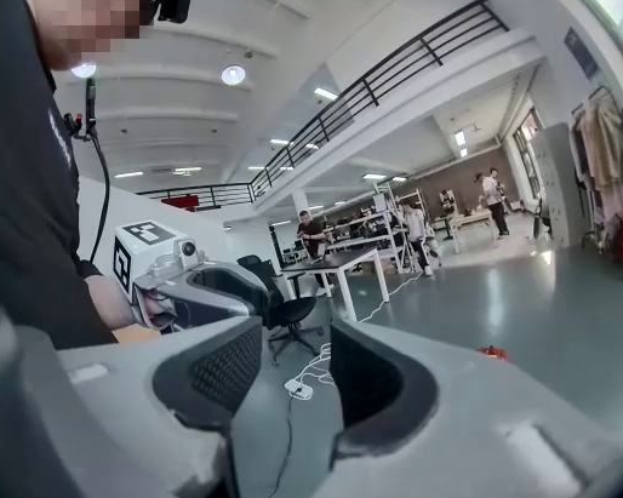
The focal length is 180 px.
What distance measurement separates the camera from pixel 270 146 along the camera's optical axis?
21.226 feet

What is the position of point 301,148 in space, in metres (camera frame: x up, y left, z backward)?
(2.448, 0.227, -4.034)

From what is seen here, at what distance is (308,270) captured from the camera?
81.96 inches

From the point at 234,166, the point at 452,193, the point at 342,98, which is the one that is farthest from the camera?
the point at 234,166

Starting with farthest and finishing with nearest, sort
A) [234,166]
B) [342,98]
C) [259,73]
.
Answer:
[234,166] > [259,73] > [342,98]

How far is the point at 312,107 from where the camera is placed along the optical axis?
194.60 inches

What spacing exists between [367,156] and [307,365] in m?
4.29

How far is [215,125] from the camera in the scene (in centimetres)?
497.5

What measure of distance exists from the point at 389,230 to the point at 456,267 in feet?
4.01

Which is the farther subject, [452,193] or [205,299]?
[452,193]

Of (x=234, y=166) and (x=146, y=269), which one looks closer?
(x=146, y=269)

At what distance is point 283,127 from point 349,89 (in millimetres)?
3731

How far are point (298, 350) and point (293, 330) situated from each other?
22.1 centimetres

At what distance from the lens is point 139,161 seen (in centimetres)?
472.4

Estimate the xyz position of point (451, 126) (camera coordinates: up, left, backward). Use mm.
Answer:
(2444, -3004, -2820)

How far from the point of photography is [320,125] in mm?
3363

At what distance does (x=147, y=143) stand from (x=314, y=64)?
591.6cm

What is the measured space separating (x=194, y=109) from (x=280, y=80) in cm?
290.9

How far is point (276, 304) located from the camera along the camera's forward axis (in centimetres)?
201.5

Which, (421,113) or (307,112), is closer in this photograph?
(421,113)

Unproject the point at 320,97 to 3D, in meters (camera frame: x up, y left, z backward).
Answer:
(4.696, -0.364, -4.574)

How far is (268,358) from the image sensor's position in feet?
5.72

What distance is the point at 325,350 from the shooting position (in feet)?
5.43
